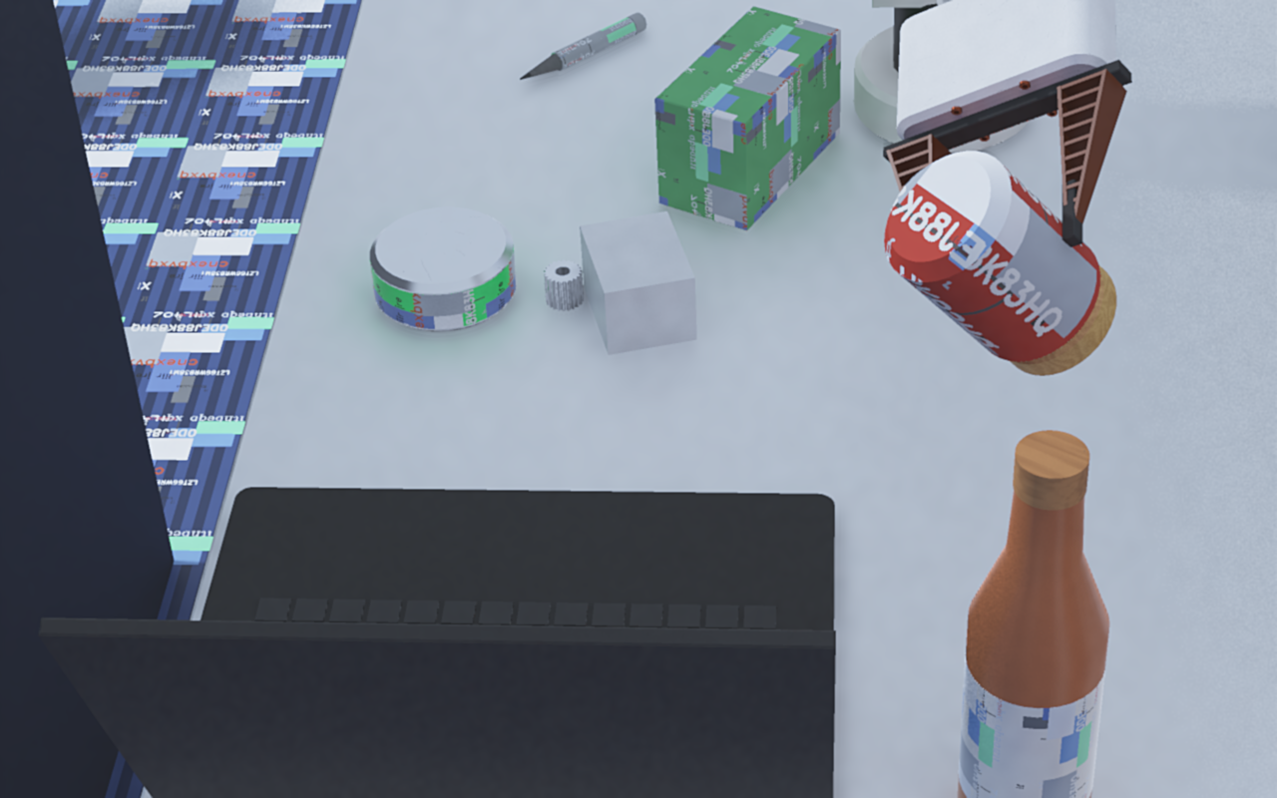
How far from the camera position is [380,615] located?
127.0cm

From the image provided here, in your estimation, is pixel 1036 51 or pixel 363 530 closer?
pixel 1036 51

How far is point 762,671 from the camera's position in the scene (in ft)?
3.331

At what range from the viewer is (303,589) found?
1.289 metres

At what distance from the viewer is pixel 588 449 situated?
4.539 ft

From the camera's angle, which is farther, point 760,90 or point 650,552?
point 760,90

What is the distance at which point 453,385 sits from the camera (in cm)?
143.2

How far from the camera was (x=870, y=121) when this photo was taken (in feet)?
5.268

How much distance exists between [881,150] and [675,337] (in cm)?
23.4

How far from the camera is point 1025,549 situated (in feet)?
3.380

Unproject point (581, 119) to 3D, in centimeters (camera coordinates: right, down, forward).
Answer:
(-3.7, -18.3, 164.1)

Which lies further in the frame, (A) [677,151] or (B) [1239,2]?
(B) [1239,2]

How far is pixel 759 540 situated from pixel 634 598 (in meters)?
0.077

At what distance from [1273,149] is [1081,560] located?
623 mm

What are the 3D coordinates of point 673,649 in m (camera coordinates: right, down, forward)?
(0.014, 0.100, 0.999)

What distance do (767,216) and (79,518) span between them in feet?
2.649

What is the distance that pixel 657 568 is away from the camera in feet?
4.233

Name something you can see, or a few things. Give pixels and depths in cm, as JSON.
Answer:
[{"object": "laptop", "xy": [484, 678], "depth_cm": 103.5}, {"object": "box", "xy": [748, 117], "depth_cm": 149.2}]
